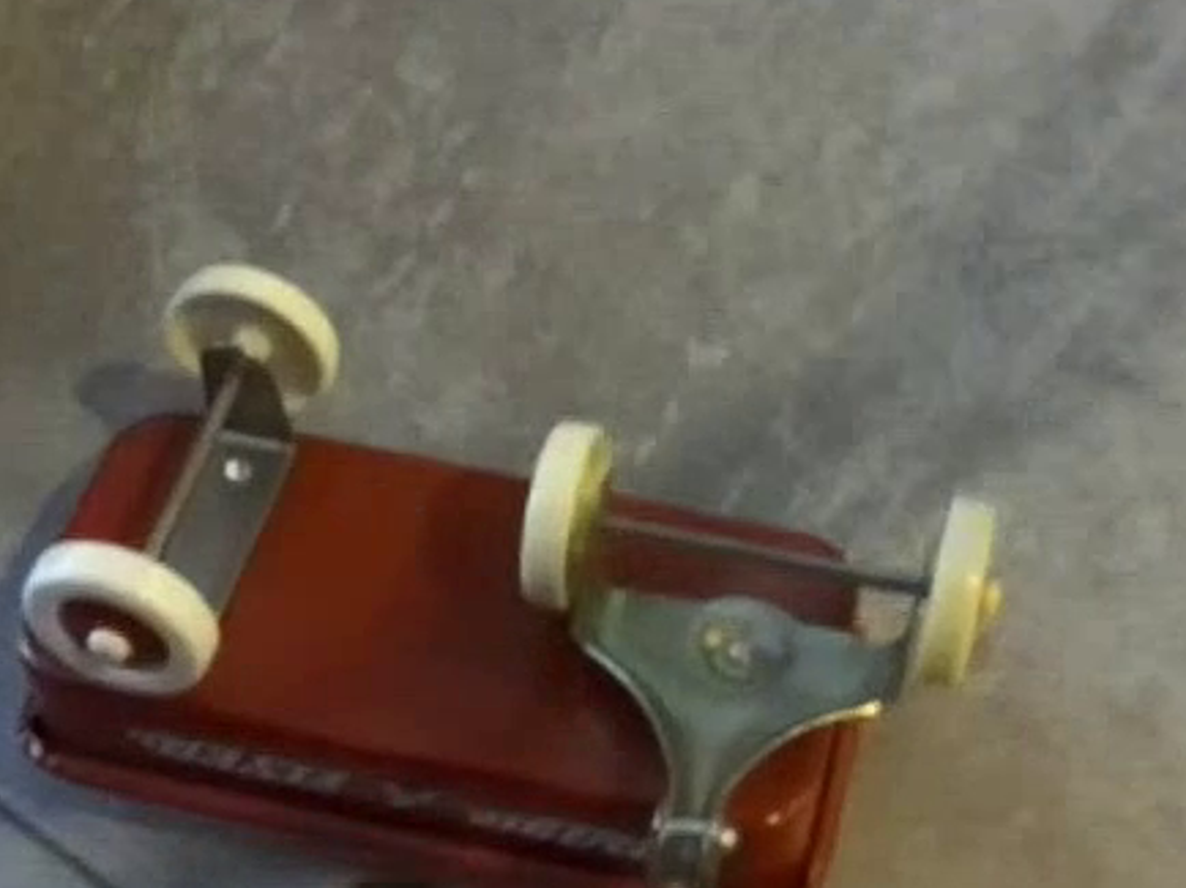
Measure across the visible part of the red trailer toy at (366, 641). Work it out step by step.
Physical span ≈ 9.9 cm
Edge pixels: (74, 494), (826, 873)
Apparent span = √((826 − 74)² + (873 − 494)²) = 842 px
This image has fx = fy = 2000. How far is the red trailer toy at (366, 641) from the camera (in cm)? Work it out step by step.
Distance from the camera = focal length × physical span / apparent span = 2000 × 9.9 / 842 = 23.5 cm
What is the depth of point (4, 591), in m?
0.26
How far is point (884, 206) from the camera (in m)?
0.27
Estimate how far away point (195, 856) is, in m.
0.25
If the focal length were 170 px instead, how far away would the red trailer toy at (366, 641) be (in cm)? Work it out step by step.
Distance from the camera = focal length × physical span / apparent span = 170 × 9.9 / 842 = 2.0 cm
